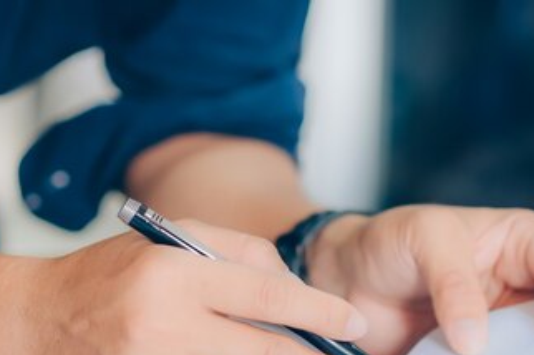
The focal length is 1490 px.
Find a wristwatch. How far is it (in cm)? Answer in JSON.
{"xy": [304, 239], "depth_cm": 70.0}
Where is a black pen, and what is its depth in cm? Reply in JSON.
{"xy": [324, 344], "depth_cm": 57.0}
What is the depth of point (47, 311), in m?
0.567
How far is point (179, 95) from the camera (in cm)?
85.4
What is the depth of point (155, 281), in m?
0.536
